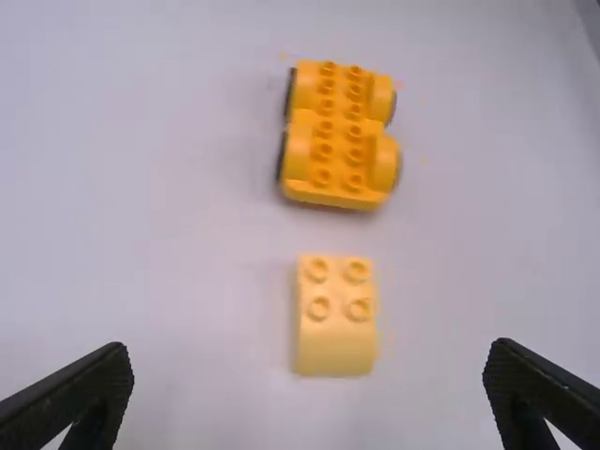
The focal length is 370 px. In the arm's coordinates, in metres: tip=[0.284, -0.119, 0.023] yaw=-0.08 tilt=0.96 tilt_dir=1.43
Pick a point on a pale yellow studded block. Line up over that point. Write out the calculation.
Pale yellow studded block: pixel (336, 317)
Spot straight below the gripper: (296, 386)
Gap right in the image ≈ 0.014 m
Gap up in the image ≈ 0.022 m
Image right, in the arm's axes = (cos(yaw), sin(yaw)) = (cos(-0.08), sin(-0.08)) = (0.997, -0.080)
Image up, in the arm's axes = (-sin(yaw), cos(yaw)) = (0.080, 0.997)
Move = gap right * image right + gap up * image up = 0.014 * (0.997, -0.080) + 0.022 * (0.080, 0.997) = (0.016, 0.021) m
Target = tip + move = (0.284, -0.119) + (0.016, 0.021) = (0.300, -0.098) m
Length of the move = sqrt(0.016^2 + 0.021^2) = 0.026 m
Lined up before moving (within 0.02 m)? 0.026 >= 0.02, so no
